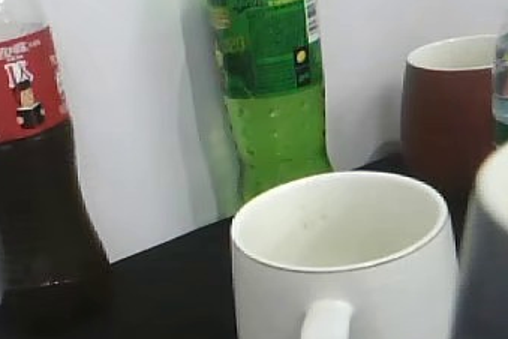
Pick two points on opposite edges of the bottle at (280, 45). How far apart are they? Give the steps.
Real span ≈ 5.5 cm
Opposite edges: (216, 52), (319, 42)
Span in the image = √((319 - 216)² + (52 - 42)²) = 103 px
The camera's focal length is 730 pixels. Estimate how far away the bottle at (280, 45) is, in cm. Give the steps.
Depth = focal length × real span / span in the image = 730 × 5.5 / 103 = 39.0 cm
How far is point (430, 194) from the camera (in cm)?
27.3
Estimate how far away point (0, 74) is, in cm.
33.4
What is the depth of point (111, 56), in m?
0.420
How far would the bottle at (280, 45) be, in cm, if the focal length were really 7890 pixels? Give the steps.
Depth = focal length × real span / span in the image = 7890 × 5.5 / 103 = 421.3 cm
